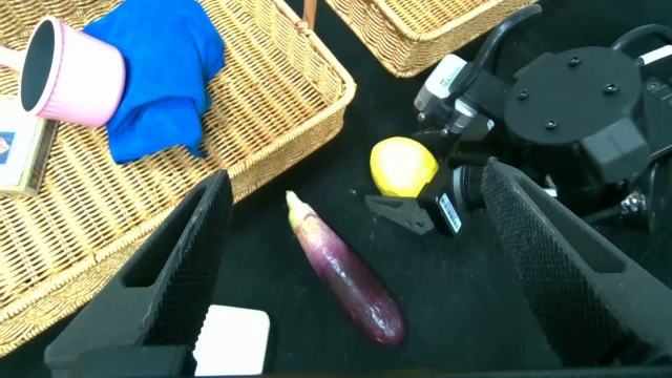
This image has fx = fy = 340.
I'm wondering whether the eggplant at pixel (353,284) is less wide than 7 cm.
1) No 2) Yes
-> 2) Yes
